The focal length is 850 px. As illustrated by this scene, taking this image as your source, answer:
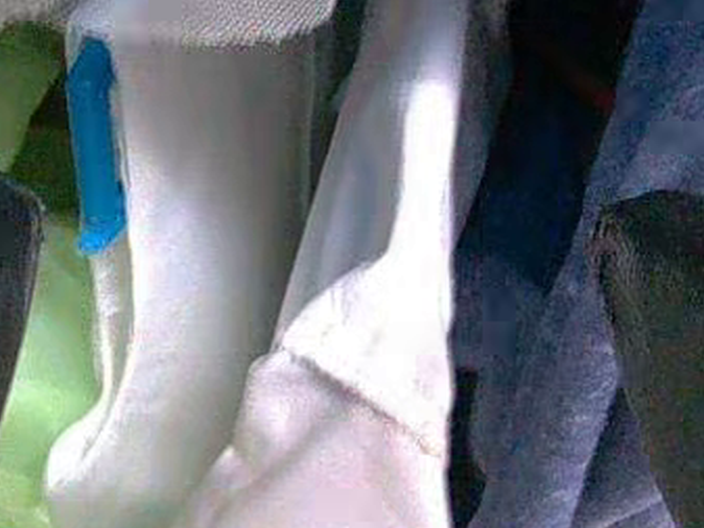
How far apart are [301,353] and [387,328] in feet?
0.053

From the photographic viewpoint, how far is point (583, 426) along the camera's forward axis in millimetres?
171

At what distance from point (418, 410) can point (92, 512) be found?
15.4 cm

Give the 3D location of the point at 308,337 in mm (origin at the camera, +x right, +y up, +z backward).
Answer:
(-8, -13, -156)

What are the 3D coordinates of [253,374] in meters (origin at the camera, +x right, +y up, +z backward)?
(-0.019, -0.021, -0.161)

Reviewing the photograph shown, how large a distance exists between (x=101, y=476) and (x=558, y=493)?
0.142m

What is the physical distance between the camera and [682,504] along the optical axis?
0.304 feet

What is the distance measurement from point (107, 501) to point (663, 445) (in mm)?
204

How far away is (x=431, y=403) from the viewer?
0.498 feet

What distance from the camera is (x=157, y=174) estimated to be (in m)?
0.213

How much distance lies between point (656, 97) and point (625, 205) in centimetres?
5.4

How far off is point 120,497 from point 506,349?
0.128 meters

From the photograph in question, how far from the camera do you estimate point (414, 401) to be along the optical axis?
15.0cm

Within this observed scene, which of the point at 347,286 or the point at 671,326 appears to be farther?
the point at 347,286

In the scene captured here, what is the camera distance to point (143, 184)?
0.213 metres

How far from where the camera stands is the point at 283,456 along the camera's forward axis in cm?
14.8

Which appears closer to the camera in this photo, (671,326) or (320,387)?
(671,326)

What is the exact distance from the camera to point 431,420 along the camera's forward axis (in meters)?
0.150

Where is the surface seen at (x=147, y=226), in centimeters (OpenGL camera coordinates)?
(-5.4, 1.0, -22.0)

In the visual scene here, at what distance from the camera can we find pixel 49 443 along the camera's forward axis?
0.263m
